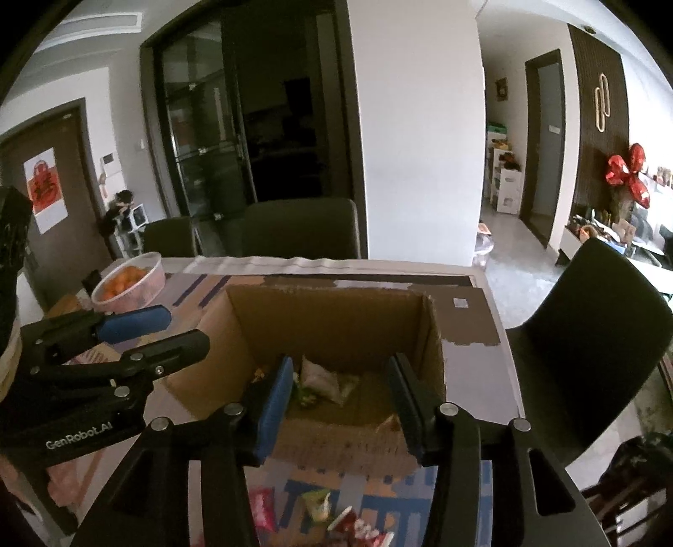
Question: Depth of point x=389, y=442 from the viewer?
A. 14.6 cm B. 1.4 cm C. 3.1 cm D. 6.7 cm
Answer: A

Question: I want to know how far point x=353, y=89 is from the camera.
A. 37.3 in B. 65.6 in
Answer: A

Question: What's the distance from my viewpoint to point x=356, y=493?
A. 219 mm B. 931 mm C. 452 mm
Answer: A

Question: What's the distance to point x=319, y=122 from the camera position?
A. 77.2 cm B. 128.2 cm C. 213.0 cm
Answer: B

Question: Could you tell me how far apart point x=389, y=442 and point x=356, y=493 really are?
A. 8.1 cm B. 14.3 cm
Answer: B

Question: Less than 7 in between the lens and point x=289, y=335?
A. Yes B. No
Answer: B

